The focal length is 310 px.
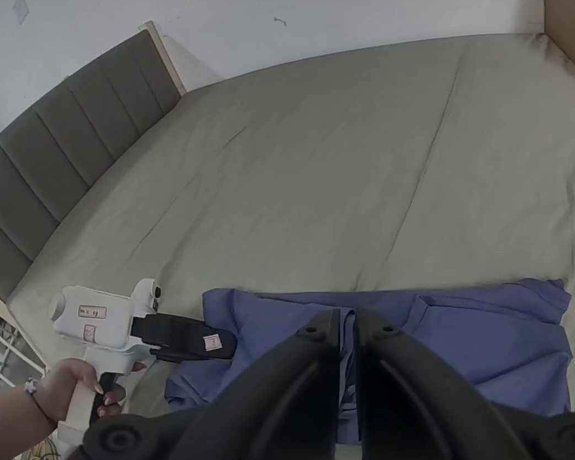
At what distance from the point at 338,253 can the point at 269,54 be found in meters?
1.00

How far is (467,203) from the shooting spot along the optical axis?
14.79 inches

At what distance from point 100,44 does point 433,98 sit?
167.4 centimetres

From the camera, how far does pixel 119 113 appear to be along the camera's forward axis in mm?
1061

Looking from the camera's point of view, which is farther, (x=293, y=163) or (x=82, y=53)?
(x=82, y=53)

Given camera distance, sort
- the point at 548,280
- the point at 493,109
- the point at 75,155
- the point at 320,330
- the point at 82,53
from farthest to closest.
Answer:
the point at 82,53 > the point at 75,155 > the point at 493,109 > the point at 548,280 > the point at 320,330

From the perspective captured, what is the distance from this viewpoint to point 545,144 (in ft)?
1.23

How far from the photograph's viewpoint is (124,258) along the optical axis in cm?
59.8

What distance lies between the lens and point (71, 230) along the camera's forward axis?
0.81 meters

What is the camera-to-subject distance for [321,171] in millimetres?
542

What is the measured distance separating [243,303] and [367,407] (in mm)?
307

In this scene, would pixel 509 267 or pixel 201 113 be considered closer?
pixel 509 267

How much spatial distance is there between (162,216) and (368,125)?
0.47m

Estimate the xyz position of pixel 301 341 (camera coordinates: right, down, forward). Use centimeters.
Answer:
(0.3, 3.3, 9.1)

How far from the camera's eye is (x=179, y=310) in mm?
453

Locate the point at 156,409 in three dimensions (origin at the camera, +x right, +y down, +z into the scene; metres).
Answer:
(-0.179, 0.238, 0.358)

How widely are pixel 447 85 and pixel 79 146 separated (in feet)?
3.77

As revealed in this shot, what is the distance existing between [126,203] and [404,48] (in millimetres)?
932

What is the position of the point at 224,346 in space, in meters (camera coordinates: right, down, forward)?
(-0.075, 0.135, 0.352)

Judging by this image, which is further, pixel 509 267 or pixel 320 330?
pixel 509 267

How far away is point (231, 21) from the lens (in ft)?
3.40

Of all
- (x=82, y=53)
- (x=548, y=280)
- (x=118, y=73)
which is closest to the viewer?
(x=548, y=280)

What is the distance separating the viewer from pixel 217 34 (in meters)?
1.10
